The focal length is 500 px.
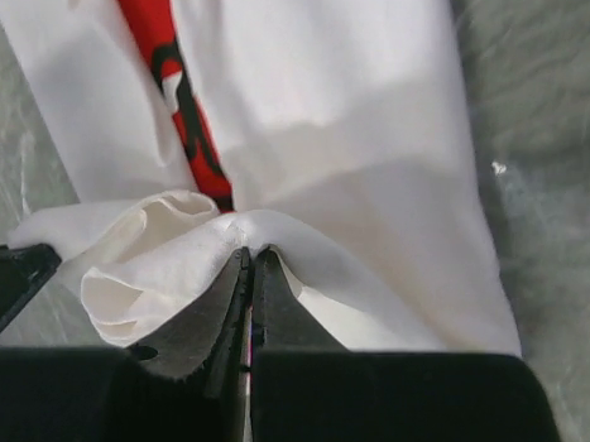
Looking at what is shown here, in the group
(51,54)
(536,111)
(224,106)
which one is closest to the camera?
(536,111)

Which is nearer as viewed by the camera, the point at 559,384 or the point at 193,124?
the point at 559,384

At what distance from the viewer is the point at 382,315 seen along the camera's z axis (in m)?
0.194

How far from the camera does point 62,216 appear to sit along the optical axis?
0.248 m

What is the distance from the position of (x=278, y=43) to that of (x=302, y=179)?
0.053 metres

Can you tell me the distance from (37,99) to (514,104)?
274mm

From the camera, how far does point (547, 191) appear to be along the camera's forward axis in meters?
0.154

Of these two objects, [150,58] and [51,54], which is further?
[51,54]

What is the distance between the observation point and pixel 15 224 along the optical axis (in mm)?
437

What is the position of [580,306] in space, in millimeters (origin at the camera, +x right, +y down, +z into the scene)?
(93, 28, 165)

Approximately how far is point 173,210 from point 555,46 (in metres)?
0.162

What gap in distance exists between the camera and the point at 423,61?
0.148 metres

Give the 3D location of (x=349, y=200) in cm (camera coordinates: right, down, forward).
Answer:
(2.0, -0.8, 18.8)

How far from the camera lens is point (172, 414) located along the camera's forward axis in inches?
1.89

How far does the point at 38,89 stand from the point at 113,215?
11.7 cm

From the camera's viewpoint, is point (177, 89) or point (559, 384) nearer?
point (559, 384)

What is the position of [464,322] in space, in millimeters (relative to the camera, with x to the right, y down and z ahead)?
(61, 36, 182)

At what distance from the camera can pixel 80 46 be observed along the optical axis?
24.9 cm

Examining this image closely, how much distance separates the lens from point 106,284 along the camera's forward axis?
216mm

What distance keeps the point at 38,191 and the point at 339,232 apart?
281 millimetres

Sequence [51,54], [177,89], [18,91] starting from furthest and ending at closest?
[18,91]
[51,54]
[177,89]

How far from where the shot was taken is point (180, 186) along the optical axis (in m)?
0.248

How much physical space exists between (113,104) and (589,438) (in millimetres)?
257
